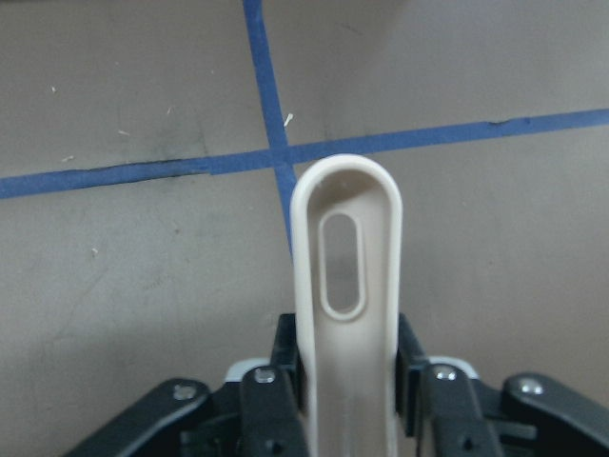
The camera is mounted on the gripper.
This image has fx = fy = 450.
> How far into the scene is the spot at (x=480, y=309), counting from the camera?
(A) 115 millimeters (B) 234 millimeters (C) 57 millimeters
B
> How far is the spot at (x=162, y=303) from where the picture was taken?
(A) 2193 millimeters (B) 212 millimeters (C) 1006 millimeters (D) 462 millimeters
B
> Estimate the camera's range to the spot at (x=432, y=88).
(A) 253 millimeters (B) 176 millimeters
A
